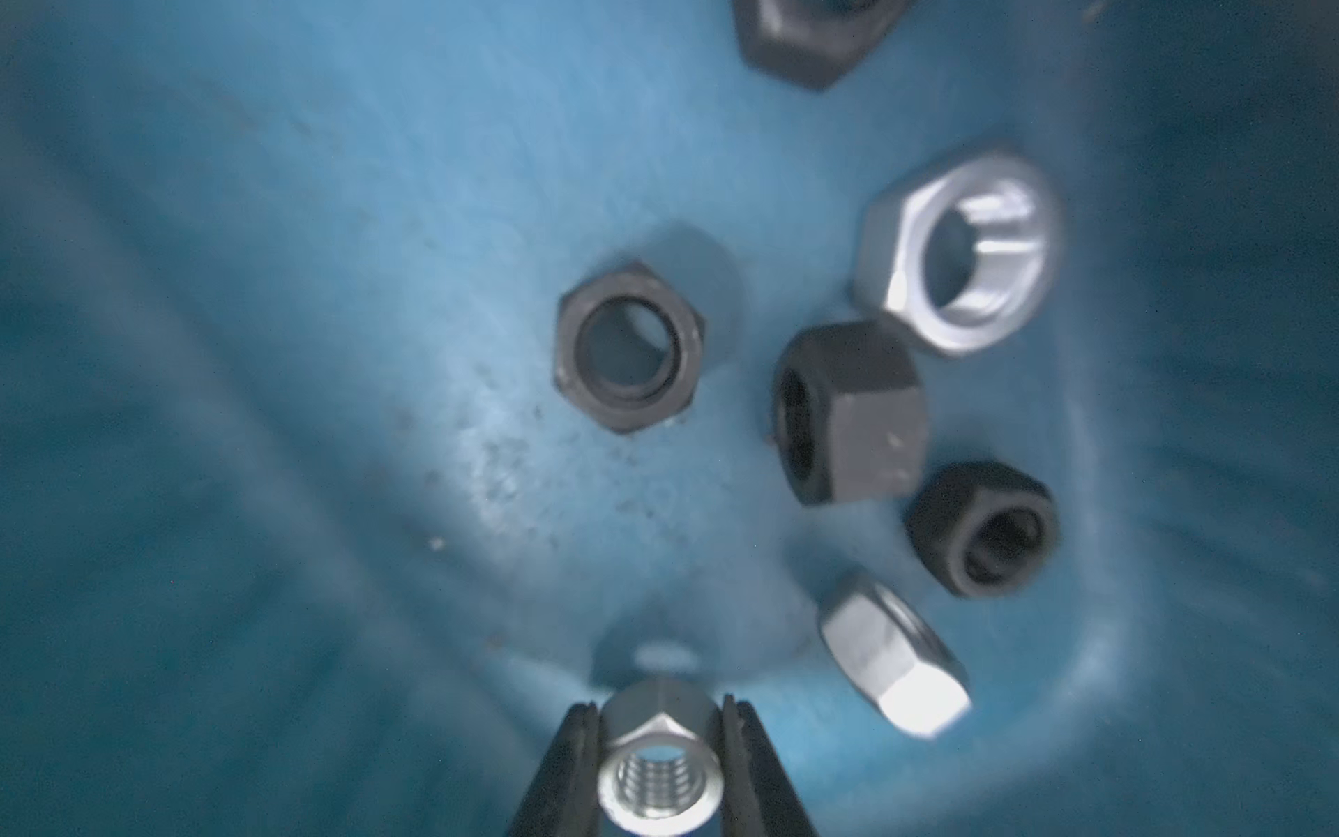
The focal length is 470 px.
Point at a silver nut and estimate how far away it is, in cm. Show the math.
Location: (987, 196)
Edges: (931, 172), (989, 345)
Apparent size = sqrt((989 - 931)^2 + (345 - 172)^2) = 182 px
Actual size ≈ 2.6 cm
Distance from the camera = focal length * actual size / apparent size = 470 * 2.6 / 182 = 6.7 cm
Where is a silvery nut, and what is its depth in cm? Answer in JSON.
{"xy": [662, 782], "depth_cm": 9.2}
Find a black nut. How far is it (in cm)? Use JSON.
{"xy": [983, 524], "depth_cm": 9.1}
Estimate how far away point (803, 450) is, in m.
0.079
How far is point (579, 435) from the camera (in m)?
0.085
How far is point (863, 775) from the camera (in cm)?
12.0
